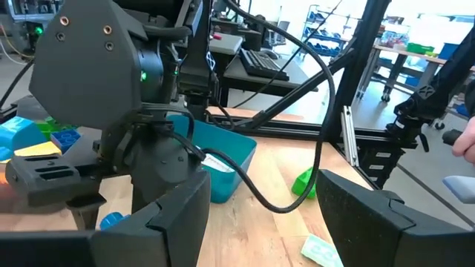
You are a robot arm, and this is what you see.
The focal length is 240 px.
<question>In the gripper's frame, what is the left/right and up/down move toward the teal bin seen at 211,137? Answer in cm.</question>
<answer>It's 6.4 centimeters to the left and 10.6 centimeters down.</answer>
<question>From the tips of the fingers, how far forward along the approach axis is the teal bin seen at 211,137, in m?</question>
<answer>Close to 0.339 meters.</answer>
